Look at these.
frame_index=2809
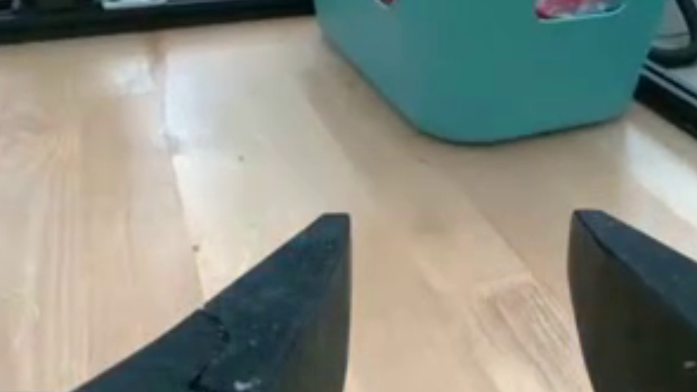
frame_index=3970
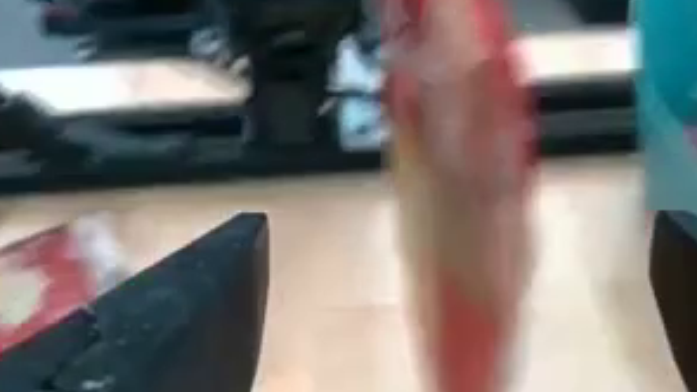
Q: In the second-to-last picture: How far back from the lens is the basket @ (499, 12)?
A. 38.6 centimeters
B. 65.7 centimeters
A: A. 38.6 centimeters
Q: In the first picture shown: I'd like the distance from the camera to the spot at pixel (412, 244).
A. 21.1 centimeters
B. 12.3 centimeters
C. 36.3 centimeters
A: C. 36.3 centimeters
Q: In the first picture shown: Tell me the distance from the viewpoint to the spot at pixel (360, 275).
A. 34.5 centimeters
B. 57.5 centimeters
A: A. 34.5 centimeters
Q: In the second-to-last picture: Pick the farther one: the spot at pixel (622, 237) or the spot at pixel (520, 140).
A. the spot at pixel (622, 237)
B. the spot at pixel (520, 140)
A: B. the spot at pixel (520, 140)
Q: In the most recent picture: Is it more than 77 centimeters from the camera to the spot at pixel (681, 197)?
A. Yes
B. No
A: B. No
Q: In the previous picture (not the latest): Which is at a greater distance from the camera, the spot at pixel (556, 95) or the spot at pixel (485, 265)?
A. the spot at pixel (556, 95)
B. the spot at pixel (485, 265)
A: A. the spot at pixel (556, 95)
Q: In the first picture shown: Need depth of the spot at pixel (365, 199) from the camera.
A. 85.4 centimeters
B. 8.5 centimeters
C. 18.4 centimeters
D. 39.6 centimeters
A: D. 39.6 centimeters
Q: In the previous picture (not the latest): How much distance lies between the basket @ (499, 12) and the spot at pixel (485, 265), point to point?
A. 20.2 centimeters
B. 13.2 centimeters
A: B. 13.2 centimeters
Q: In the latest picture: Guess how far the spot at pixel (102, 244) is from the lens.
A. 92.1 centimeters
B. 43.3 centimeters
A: B. 43.3 centimeters
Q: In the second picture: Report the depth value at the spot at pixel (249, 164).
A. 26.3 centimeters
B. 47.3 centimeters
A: B. 47.3 centimeters
